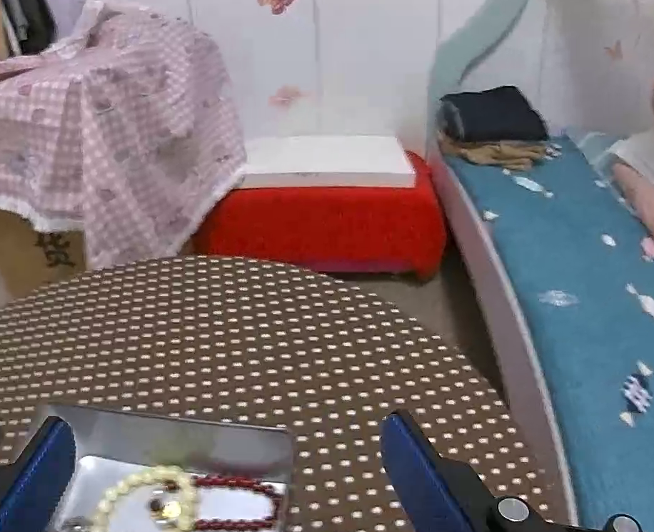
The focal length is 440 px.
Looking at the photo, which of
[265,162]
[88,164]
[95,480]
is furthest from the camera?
[265,162]

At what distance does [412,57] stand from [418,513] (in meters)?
1.48

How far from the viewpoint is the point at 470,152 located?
1.24 meters

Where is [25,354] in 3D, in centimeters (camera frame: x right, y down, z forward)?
(-25.6, 7.3, 31.0)

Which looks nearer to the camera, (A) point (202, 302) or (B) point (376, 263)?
(A) point (202, 302)

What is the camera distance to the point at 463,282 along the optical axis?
1.44 meters

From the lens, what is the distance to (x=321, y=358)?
322 mm

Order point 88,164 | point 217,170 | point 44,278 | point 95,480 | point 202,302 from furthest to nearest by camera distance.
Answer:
point 217,170
point 44,278
point 88,164
point 202,302
point 95,480

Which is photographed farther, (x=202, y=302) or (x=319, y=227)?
(x=319, y=227)

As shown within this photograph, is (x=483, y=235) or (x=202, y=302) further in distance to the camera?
(x=483, y=235)

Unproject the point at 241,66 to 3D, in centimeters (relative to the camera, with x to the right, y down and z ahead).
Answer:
(-25.0, -66.3, 134.4)

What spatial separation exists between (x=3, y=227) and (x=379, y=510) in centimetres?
103.6

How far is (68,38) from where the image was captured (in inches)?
41.53

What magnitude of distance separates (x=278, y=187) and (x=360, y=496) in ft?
3.66

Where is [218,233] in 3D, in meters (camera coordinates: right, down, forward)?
(-0.318, -0.099, 1.284)

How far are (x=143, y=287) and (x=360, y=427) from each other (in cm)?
23.5

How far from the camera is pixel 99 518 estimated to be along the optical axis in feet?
0.67

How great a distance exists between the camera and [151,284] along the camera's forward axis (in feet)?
1.26

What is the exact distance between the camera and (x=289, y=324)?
1.141 ft

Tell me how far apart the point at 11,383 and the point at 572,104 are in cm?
175.8

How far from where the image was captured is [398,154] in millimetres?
1377

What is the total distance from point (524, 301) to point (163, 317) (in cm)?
71.2

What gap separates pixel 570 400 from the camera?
0.62 metres
